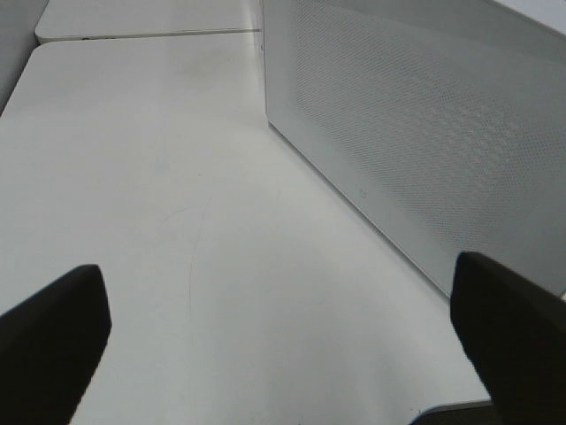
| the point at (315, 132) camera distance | 46 cm |
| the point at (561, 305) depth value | 9 cm |
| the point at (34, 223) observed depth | 45 cm |
